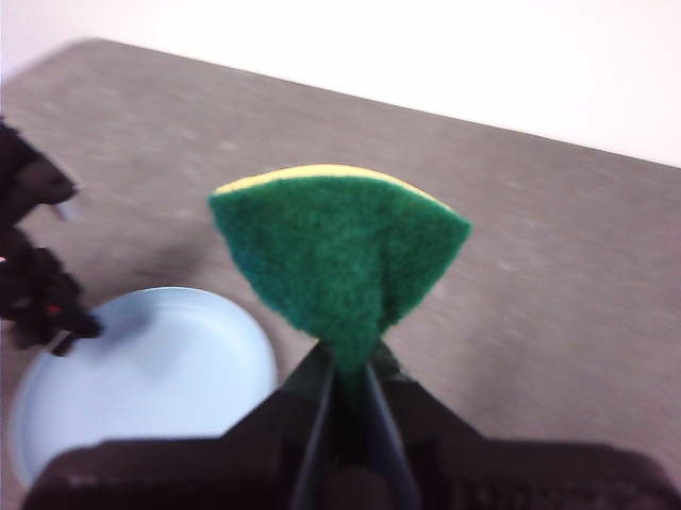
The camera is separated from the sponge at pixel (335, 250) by 11.2 cm.
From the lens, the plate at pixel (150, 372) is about 43.8 cm away.
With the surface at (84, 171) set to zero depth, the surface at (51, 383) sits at -22.1 cm.
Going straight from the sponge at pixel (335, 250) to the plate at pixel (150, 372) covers 38.7 cm.
